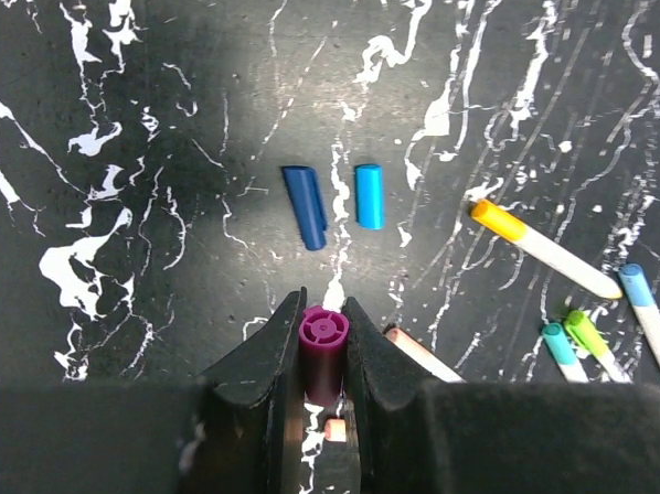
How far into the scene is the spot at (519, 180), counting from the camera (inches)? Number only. 9.3
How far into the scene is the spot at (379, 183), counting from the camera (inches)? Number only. 8.2
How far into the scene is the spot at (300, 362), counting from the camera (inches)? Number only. 4.2
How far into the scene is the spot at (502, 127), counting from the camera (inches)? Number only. 8.8
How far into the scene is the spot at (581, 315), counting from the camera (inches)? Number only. 10.7
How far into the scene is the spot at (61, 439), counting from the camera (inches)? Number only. 1.2
